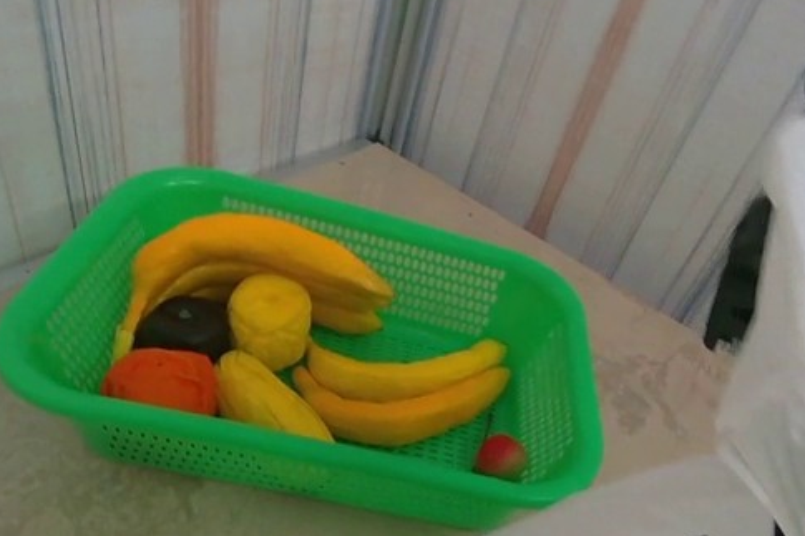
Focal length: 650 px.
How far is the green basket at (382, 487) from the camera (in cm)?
42.1
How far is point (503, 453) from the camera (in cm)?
48.9
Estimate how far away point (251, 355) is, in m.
0.483
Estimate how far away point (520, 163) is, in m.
0.838
